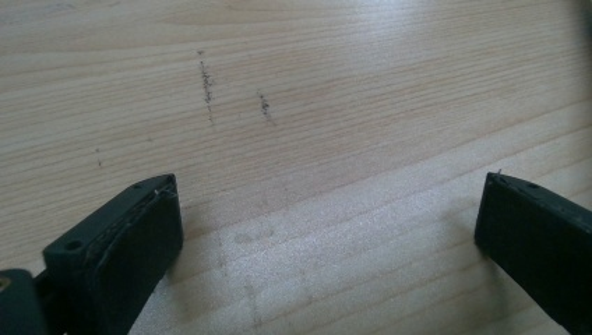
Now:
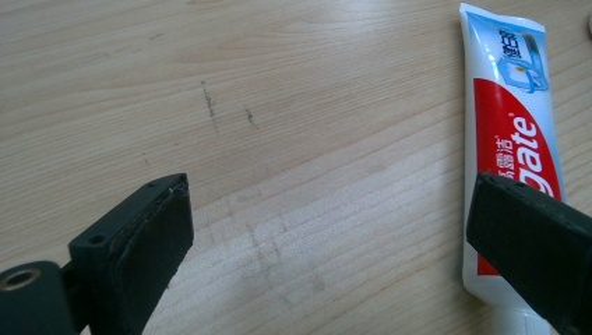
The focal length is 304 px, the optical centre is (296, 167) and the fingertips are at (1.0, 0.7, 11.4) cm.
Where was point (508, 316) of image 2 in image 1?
out of view
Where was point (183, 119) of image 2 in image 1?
[165, 103]
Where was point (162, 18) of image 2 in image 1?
out of view
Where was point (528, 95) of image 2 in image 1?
out of view
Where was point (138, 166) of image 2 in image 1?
[87, 170]
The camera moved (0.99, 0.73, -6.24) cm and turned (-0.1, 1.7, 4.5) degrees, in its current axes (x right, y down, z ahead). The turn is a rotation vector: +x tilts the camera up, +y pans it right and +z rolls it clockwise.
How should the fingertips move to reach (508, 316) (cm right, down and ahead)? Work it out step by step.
In image 1: out of view, so can't triangulate
Estimated depth ≈ 11.9 cm
Right of the camera = (x - centre x) · depth / focal length = (508 - 296) · 11.9 / 304 = 8.3 cm
Down from the camera = (y - centre y) · depth / focal length = (316 - 167) · 11.9 / 304 = 5.8 cm
Offset = (right, down, depth) - fingertips = (8.3, 5.8, 11.9) - (1.0, 0.7, 11.4) = (7.3, 5.1, 0.5) cm
Would closing now pinch that exact spot? no
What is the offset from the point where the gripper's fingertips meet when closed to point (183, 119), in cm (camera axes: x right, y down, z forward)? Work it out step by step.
In image 1: (165, 103)
Lens distortion: small
Corrected for the turn = (165, 103) rotated by (0.1, -1.7, -4.5) degrees = (149, 113)
Disparity in x = 149 - 183 = -34 px
Pixels from centre = 149 - 296 = -147 px
Depth = (focal length · move right - pixels from centre · move ahead) / disparity = (304 · 0.99 - (-147) · (-6.24)) / (-34) = (300.96 - 917.28) / (-34) = -616.32 / (-34) = 18.1 cm
Right of the camera = (x - centre x) · depth / focal length = (183 - 296) · 18.1 / 304 = -6.7 cm
Down from the camera = (y - centre y) · depth / focal length = (119 - 167) · 18.1 / 304 = -2.9 cm
Offset = (right, down, depth) - fingertips = (-6.7, -2.9, 18.1) - (1.0, 0.7, 11.4) = (-7.7, -3.6, 6.7) cm
Would closing now pinch that exact spot? no
